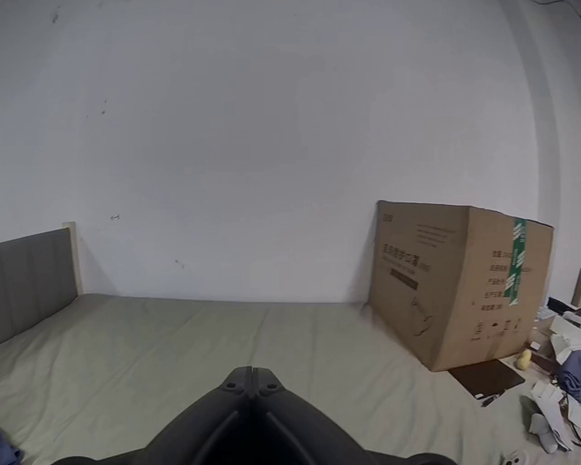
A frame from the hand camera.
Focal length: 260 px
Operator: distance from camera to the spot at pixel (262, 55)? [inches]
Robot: That's 41.2 inches.
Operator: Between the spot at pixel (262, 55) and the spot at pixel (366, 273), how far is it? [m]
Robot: Straight line: 1.151 metres.
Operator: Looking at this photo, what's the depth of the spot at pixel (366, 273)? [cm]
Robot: Around 122.9 centimetres.
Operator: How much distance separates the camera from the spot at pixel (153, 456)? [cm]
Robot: Looks like 4.2 centimetres.
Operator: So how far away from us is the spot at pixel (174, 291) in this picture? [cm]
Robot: About 112.1 centimetres from the camera.
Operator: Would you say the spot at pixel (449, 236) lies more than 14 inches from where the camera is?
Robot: Yes.
